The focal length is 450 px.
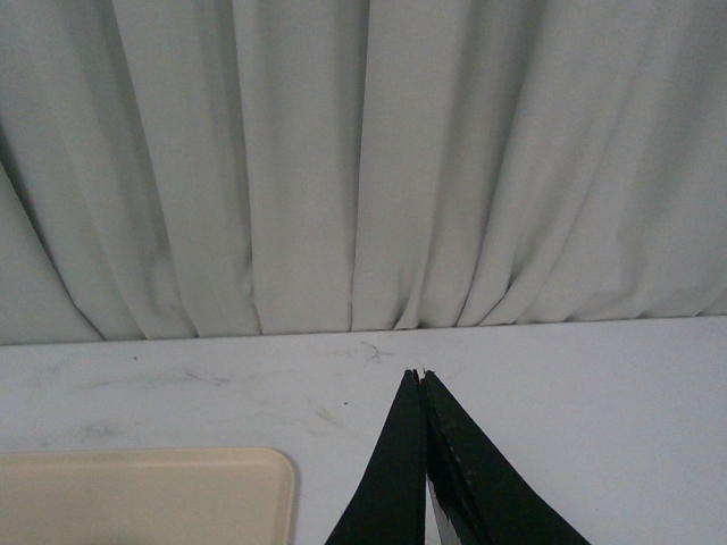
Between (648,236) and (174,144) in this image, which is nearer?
(174,144)

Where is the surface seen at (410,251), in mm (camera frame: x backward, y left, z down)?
(-425, -44, -25)

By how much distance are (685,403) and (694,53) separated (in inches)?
12.19

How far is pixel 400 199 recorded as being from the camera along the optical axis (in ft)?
1.267

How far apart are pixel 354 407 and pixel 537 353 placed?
210mm

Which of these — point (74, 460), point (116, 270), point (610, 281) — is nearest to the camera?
point (74, 460)

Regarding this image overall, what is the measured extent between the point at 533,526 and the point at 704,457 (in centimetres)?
43.0

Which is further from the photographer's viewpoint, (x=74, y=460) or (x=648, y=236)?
(x=648, y=236)

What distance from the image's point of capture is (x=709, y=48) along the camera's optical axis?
0.354 metres

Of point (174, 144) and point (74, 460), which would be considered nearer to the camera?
point (174, 144)

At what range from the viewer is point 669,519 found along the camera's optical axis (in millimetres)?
331

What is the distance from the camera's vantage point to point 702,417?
1.354 ft

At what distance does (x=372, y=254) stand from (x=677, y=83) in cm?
29.1

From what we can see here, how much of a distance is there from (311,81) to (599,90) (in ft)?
0.716

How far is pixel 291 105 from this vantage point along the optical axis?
1.120 ft

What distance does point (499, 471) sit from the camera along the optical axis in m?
0.068

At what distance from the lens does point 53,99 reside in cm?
31.9

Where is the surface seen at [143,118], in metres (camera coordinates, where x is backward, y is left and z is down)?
(-0.333, 0.163, -0.118)

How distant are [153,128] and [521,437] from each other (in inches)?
15.47

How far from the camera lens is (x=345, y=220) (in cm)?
41.0

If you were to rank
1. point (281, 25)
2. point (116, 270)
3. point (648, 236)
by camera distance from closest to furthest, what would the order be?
point (281, 25)
point (116, 270)
point (648, 236)

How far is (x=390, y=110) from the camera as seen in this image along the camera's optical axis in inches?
13.44

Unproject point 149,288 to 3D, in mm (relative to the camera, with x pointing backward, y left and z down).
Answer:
(-440, 209, 11)
